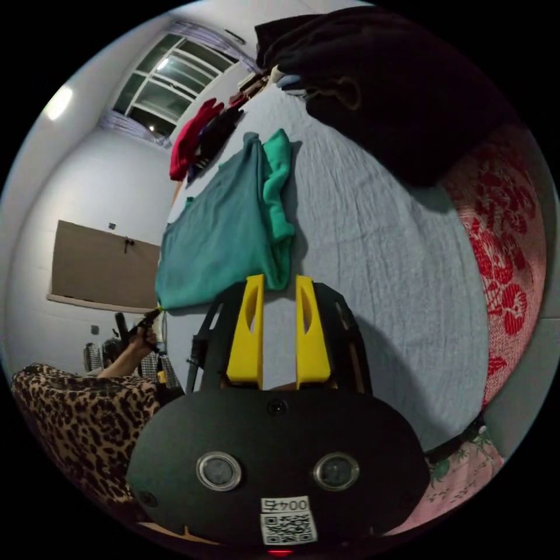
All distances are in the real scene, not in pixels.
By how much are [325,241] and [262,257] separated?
3.15 inches

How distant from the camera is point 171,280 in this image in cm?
45.7

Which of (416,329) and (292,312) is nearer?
(416,329)

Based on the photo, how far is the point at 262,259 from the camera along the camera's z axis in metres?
0.203

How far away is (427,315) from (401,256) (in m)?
0.063

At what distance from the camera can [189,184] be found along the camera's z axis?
65.9cm

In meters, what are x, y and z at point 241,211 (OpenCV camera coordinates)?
(-0.070, -0.128, 0.263)

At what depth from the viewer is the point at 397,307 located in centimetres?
13.2

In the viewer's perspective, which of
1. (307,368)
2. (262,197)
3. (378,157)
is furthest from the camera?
(262,197)

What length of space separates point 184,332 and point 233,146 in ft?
2.033

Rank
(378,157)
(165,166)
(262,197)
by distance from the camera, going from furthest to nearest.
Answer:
(165,166), (262,197), (378,157)

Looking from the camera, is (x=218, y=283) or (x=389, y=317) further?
(x=218, y=283)

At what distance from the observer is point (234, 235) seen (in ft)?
0.873

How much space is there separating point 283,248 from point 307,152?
0.612ft

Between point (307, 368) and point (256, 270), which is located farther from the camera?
point (256, 270)

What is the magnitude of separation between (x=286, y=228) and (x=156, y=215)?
2953 millimetres

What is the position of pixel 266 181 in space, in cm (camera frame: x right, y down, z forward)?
(-2.5, -16.3, 22.8)

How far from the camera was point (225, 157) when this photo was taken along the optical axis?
44.1 centimetres

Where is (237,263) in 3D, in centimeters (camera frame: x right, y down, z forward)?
(-6.8, -3.3, 24.4)

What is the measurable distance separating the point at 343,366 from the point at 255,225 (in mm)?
208

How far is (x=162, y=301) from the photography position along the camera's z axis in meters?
0.479

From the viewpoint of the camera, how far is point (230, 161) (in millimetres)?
342

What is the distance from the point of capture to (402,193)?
0.136m
